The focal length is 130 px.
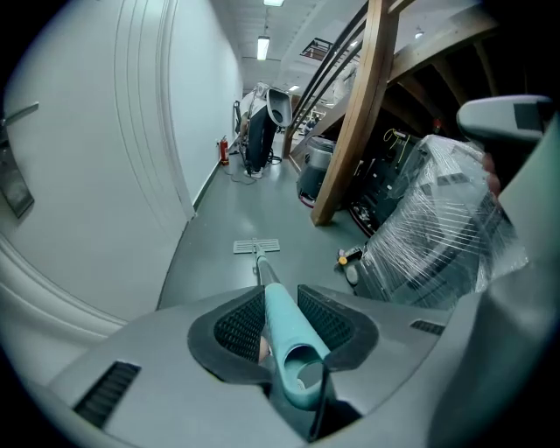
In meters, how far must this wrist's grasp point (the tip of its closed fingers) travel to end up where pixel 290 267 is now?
1.068

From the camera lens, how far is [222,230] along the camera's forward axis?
130.2cm

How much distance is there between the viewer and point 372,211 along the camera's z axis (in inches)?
58.05

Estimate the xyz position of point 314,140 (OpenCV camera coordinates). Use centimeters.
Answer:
(41.8, -100.8, 141.8)

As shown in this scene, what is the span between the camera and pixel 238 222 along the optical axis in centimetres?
141.9

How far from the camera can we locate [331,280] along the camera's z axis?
107.1cm

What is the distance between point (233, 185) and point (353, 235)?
1.878 metres

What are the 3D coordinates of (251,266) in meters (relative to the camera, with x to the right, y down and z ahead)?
(-0.240, 0.363, 1.074)

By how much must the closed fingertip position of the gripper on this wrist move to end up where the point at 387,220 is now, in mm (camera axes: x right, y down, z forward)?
(720, -71, 644)

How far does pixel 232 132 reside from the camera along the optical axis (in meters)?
3.121

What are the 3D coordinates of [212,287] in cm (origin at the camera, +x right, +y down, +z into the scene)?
(-51.7, 48.9, 88.8)

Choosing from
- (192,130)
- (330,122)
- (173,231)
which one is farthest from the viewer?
(330,122)

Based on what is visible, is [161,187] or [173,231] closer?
[161,187]

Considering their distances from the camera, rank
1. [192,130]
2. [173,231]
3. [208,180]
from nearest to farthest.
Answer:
[173,231], [192,130], [208,180]

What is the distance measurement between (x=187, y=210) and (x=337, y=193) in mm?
1546

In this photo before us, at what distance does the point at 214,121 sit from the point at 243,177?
3.564 feet

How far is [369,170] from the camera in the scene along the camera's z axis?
144.2 centimetres

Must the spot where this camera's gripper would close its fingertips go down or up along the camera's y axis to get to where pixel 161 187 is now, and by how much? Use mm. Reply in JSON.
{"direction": "up", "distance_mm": 324}

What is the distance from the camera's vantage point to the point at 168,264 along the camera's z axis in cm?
88.8

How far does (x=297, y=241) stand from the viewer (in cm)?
134.8

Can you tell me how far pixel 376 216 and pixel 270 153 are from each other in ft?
8.666

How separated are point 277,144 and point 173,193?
381.0 centimetres

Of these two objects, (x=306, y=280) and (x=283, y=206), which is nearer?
(x=306, y=280)

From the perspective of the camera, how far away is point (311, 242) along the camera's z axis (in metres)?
1.354

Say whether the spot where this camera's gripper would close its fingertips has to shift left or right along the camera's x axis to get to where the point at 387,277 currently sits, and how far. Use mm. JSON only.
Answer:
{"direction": "right", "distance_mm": 693}

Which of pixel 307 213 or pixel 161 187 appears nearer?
pixel 161 187

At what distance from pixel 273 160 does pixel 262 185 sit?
54.68 inches
